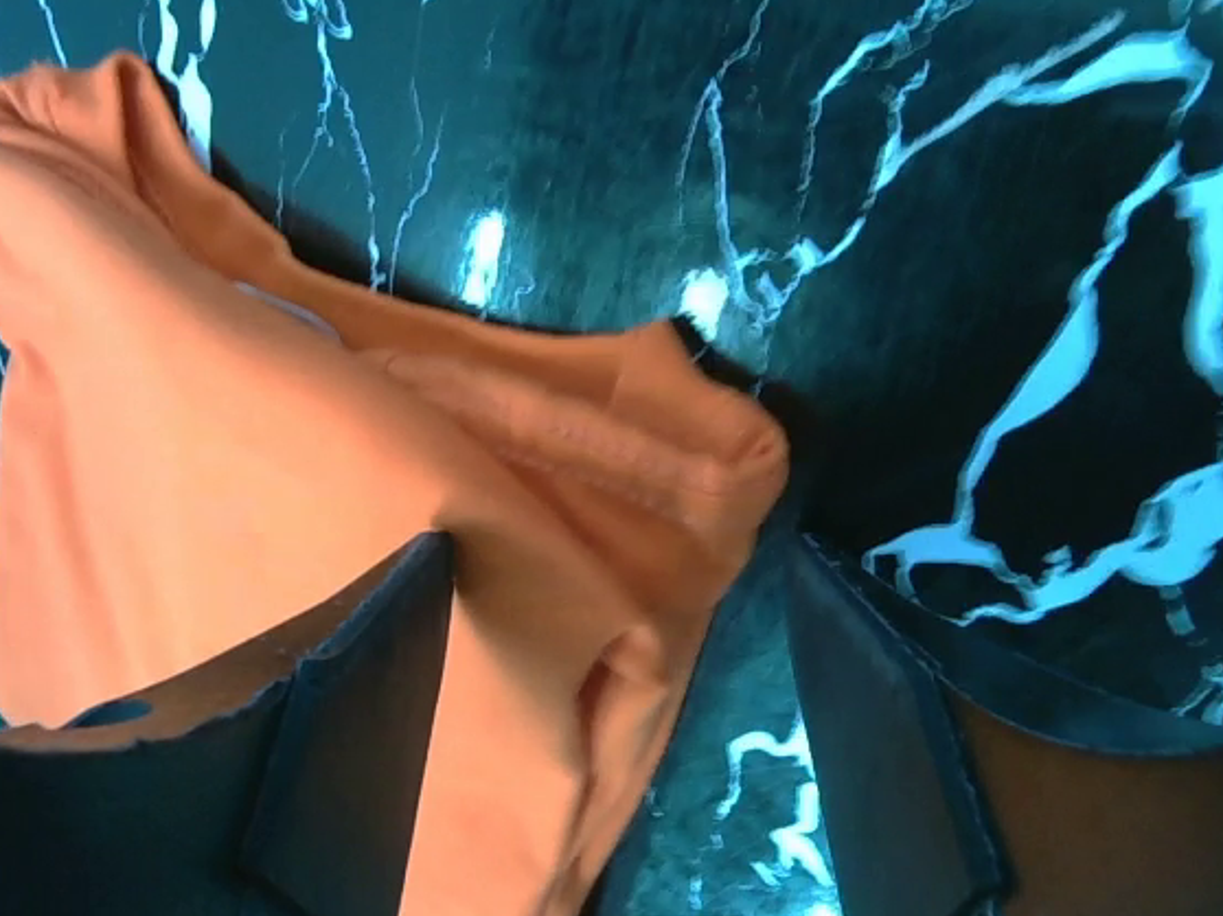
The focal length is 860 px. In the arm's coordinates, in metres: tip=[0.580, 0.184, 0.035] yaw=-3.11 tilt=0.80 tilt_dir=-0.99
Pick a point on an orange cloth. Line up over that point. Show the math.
Orange cloth: at (209, 461)
Spot straight below the gripper: (614, 548)
Offset right in the image ≈ -0.085 m
Offset up in the image ≈ 0.010 m
Image right, in the arm's axes = (cos(yaw), sin(yaw)) = (cos(-3.11), sin(-3.11)) = (-1.000, -0.032)
Image up, in the arm's axes = (-sin(yaw), cos(yaw)) = (0.032, -1.000)
Move = offset right · image right + offset up · image up = -0.085 · (-1.000, -0.032) + 0.010 · (0.032, -1.000) = (0.085, -0.007) m
Goal = tip + move = (0.580, 0.184) + (0.085, -0.007) = (0.665, 0.177) m
Length of the move = √(0.085² + (-0.007)²) = 0.085 m
Lined up to begin with (within 0.02 m)? 0.085 ≥ 0.02, so no
